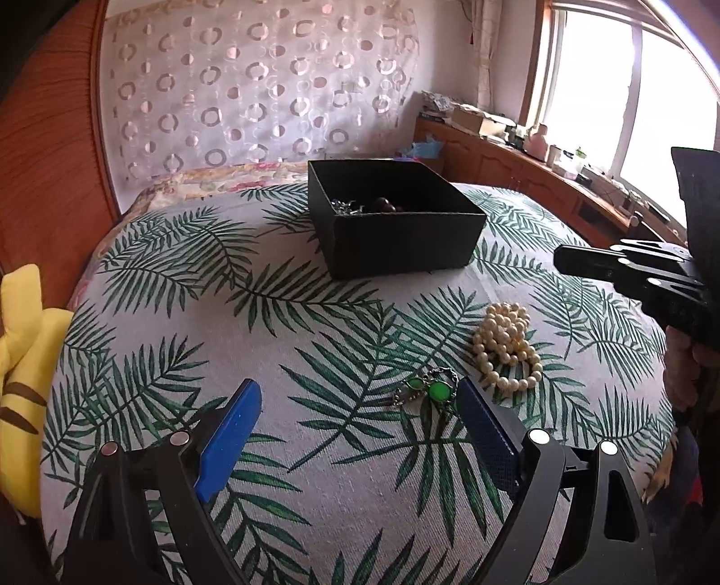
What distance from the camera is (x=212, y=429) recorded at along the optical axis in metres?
0.074

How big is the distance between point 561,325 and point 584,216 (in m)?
1.233

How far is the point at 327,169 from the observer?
255mm

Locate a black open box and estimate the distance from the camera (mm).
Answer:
(396,225), 186 mm

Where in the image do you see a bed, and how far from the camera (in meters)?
(288, 342), 0.167 meters

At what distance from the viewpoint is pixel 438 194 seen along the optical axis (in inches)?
10.16

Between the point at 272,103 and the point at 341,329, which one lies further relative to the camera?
the point at 272,103

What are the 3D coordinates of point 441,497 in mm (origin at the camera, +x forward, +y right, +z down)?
(108, 40, 94)

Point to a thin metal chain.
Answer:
(428, 389)

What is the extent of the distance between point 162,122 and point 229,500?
220.2cm

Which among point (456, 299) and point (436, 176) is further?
point (436, 176)

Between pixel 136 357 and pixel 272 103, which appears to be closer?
pixel 136 357

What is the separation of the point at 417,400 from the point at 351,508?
0.070 m

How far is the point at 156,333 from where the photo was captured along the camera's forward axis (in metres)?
0.157

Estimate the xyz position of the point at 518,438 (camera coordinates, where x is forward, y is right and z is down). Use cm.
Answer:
(6.9, 4.9, 4.1)

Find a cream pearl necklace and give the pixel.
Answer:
(506,349)

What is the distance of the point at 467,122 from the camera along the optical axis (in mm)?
1466

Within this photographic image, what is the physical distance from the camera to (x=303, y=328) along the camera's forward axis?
0.176 meters

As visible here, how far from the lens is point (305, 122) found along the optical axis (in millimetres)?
1678

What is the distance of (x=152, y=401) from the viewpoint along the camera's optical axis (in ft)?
0.403

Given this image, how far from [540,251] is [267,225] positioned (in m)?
0.324
